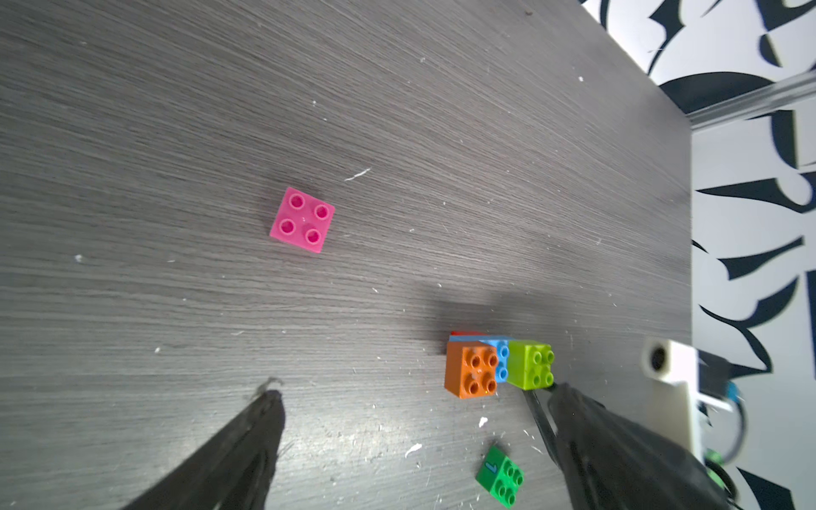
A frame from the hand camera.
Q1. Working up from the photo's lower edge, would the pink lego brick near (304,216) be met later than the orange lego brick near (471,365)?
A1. yes

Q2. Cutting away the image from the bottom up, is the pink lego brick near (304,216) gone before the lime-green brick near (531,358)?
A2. no

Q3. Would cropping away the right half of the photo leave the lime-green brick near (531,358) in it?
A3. no

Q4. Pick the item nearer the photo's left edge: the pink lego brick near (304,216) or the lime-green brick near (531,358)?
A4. the pink lego brick

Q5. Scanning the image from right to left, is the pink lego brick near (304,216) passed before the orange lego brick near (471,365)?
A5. no

